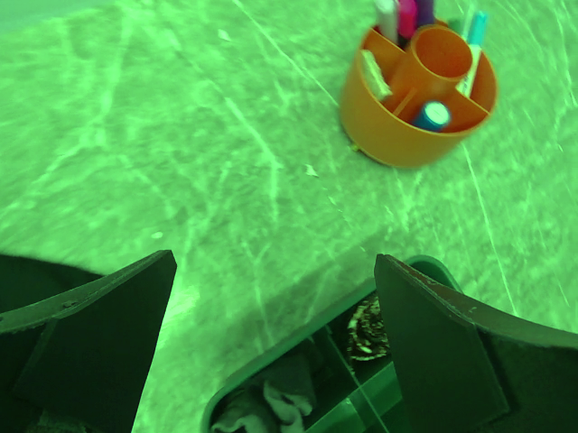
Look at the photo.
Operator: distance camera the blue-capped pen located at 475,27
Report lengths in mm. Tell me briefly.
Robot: About 355 millimeters from the camera.
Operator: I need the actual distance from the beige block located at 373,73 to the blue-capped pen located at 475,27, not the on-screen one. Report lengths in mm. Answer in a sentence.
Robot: I get 111 millimeters.
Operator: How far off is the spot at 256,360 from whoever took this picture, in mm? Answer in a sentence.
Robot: Its depth is about 337 millimeters.
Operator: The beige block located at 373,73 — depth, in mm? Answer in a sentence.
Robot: I'd say 366 millimeters.
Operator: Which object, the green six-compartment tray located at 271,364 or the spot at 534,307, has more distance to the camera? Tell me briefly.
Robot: The spot at 534,307, by depth.
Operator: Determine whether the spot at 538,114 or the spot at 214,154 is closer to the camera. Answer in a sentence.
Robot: The nearer one is the spot at 214,154.
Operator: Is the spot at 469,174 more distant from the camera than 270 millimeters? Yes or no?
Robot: yes
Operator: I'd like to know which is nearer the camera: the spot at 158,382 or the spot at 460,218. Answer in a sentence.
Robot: The nearer one is the spot at 158,382.
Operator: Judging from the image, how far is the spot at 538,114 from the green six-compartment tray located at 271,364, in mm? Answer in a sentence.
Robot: The distance is about 506 millimeters.
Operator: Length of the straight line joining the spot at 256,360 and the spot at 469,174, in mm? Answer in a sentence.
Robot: It comes to 339 millimeters.
